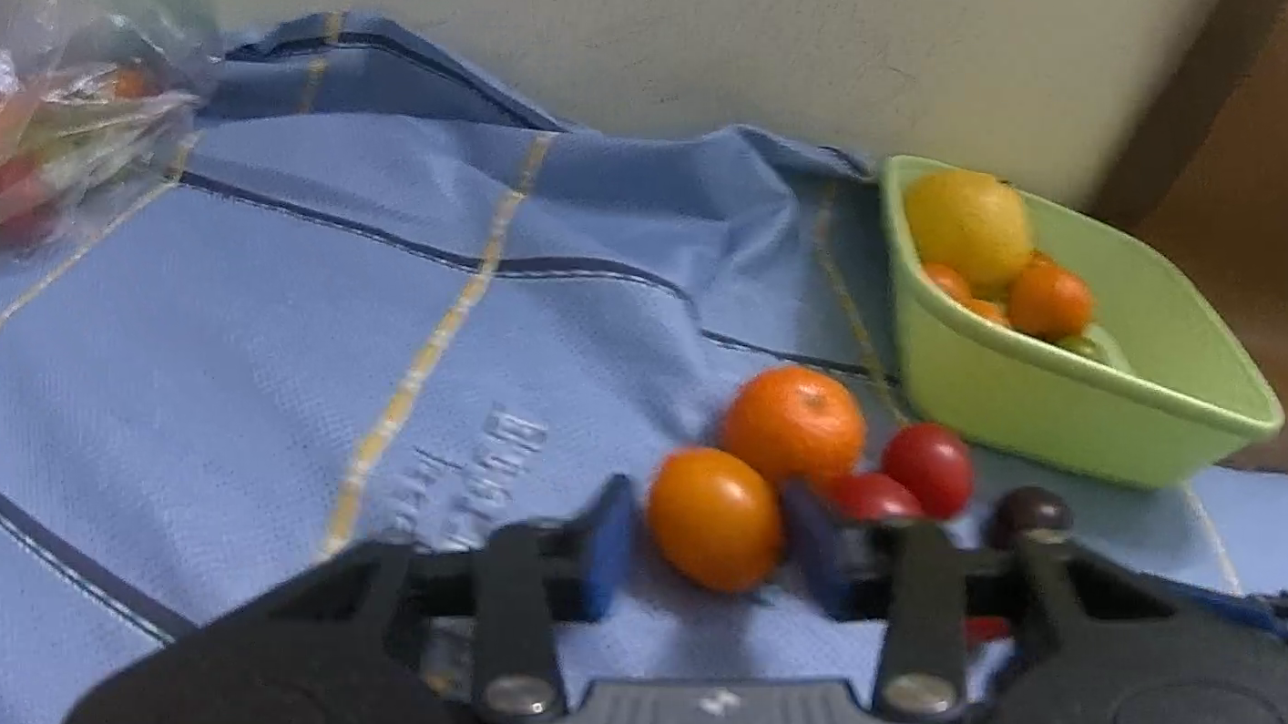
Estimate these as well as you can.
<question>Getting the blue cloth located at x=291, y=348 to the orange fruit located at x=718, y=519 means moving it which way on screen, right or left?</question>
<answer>right</answer>
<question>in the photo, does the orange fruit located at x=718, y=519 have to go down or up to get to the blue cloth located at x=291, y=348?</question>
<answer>up</answer>
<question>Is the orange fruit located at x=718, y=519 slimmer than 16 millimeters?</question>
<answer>No.</answer>
